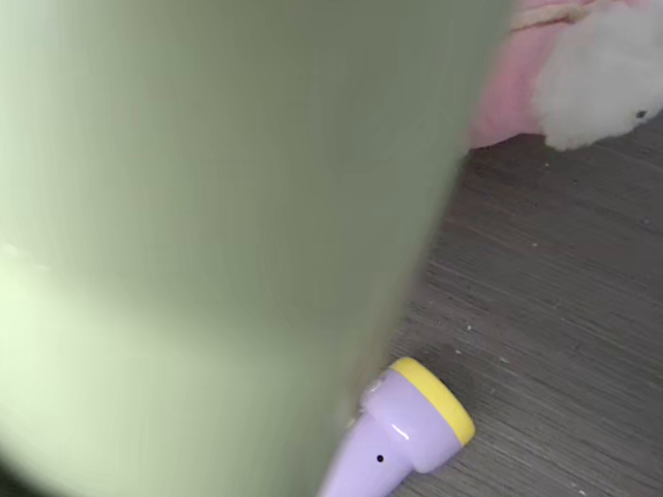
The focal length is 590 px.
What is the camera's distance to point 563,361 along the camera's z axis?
357 millimetres

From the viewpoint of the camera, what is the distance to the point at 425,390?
0.996 ft

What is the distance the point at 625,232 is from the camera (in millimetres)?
381

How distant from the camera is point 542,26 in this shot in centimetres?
29.7

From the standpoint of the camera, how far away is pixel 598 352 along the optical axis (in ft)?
1.18

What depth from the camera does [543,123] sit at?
0.958 feet

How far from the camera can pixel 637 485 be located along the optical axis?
1.117 ft
